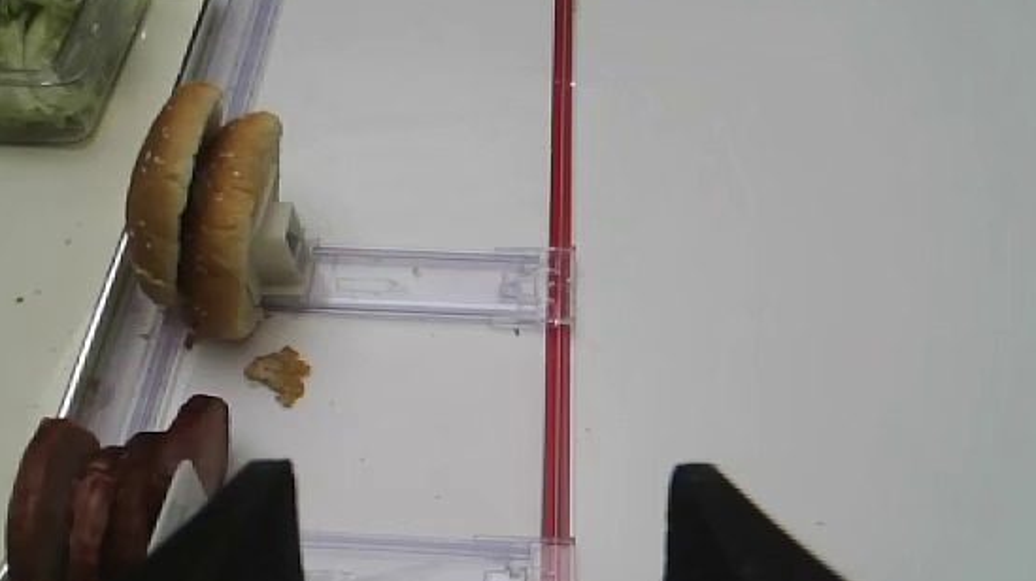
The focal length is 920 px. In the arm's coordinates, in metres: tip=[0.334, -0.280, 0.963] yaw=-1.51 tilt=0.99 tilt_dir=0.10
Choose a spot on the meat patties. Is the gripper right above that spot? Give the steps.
Meat patties: at (106, 489)
Spot straight below the gripper: below the image
Offset right in the image ≈ -0.126 m
Offset up in the image ≈ 0.072 m
Image right, in the arm's axes = (cos(yaw), sin(yaw)) = (cos(-1.51), sin(-1.51)) = (0.061, -0.998)
Image up, in the arm's axes = (-sin(yaw), cos(yaw)) = (0.998, 0.061)
Move = offset right * image right + offset up * image up = -0.126 * (0.061, -0.998) + 0.072 * (0.998, 0.061) = (0.064, 0.130) m
Target = tip + move = (0.334, -0.280) + (0.064, 0.130) = (0.398, -0.150) m
Distance to move = sqrt(0.064^2 + 0.130^2) = 0.145 m
Lined up (within 0.02 m)? 0.145 >= 0.02, so no
